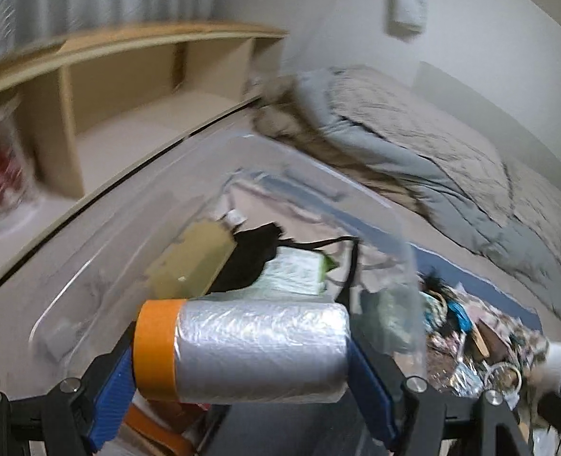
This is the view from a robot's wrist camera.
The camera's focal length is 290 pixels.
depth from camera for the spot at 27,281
about 318 millimetres
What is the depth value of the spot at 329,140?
about 767 millimetres
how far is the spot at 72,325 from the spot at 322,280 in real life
about 324 millimetres
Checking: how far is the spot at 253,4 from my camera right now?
about 951 millimetres
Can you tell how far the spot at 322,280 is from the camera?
about 343 millimetres
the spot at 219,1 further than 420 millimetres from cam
yes
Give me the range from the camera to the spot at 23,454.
about 43 millimetres
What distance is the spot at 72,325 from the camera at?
about 296 millimetres
